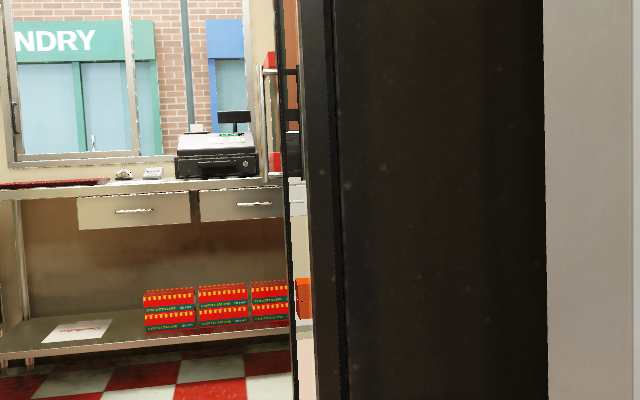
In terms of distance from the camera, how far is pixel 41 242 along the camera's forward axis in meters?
2.87

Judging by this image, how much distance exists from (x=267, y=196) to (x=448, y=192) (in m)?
1.31

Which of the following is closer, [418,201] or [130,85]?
[418,201]

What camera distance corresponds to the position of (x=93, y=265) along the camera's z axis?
291.6cm

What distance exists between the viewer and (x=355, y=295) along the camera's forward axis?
1.22 metres

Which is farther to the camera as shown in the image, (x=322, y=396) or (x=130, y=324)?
(x=130, y=324)

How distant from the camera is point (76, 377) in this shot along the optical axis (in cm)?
271.8

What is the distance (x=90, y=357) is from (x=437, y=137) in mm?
2406

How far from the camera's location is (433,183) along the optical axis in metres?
1.23

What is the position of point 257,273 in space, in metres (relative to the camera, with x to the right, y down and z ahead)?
(-0.326, 0.384, 3.051)

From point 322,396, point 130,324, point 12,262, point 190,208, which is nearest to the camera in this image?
point 322,396

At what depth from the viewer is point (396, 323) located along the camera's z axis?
1242 millimetres

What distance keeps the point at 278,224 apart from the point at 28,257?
1236 millimetres

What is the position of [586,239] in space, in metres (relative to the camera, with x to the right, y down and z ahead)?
(0.268, 0.040, 0.588)

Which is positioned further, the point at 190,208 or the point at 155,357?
the point at 155,357

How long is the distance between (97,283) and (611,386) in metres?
2.75

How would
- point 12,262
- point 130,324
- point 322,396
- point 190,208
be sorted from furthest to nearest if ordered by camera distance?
1. point 12,262
2. point 130,324
3. point 190,208
4. point 322,396

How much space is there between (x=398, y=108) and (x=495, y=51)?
0.798ft

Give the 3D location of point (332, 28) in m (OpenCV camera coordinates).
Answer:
(0.025, -0.347, 1.182)

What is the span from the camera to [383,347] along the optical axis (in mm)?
1241

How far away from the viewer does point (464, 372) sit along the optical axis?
127.6cm

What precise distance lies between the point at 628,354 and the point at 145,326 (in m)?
2.26

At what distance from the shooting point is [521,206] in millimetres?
1268
